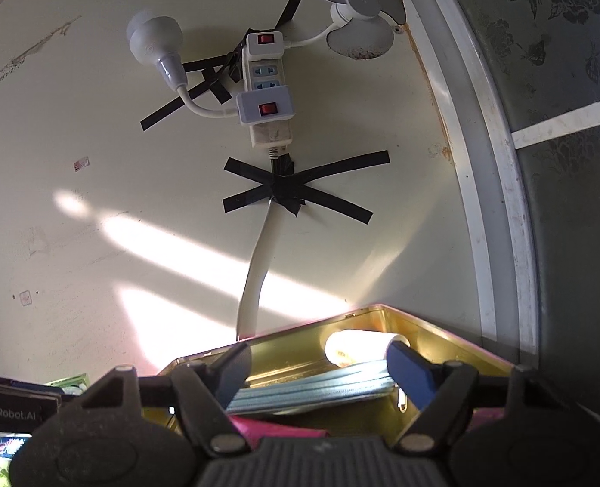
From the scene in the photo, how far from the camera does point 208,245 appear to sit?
41.8cm

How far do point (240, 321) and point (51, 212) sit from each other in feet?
1.20

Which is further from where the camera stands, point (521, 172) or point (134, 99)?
point (134, 99)

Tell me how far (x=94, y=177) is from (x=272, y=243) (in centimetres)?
29.9

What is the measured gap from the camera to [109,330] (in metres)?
0.41

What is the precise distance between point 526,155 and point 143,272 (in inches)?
21.26

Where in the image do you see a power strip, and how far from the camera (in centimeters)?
[267, 85], 37.9 centimeters

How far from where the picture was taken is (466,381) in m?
0.07

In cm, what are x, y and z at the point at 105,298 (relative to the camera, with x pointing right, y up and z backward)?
(-29.4, -7.5, -41.3)

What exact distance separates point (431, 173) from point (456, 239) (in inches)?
4.07

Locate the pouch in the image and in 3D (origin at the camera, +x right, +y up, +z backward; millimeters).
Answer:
[314, 390], at (11, -115, -233)

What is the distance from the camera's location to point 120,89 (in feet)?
1.33

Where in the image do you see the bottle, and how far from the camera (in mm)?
[357,345], 349 mm

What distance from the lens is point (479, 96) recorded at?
36.8 centimetres

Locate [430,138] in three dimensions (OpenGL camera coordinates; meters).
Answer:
(0.189, 0.159, -0.427)

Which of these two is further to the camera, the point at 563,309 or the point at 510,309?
the point at 510,309

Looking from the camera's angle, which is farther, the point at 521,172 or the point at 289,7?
the point at 289,7

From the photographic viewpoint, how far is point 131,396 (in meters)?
0.07

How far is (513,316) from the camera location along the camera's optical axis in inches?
15.35

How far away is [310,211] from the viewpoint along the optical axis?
42.2 cm
